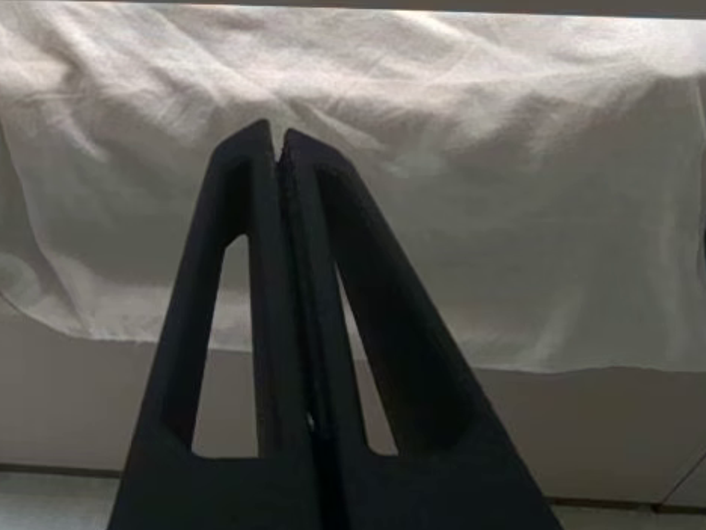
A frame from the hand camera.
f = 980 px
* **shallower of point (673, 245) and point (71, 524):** Point (673, 245).
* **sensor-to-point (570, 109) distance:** 85 cm.
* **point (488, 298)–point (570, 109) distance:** 19 cm.
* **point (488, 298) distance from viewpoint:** 93 cm.
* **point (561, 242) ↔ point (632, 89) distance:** 15 cm.
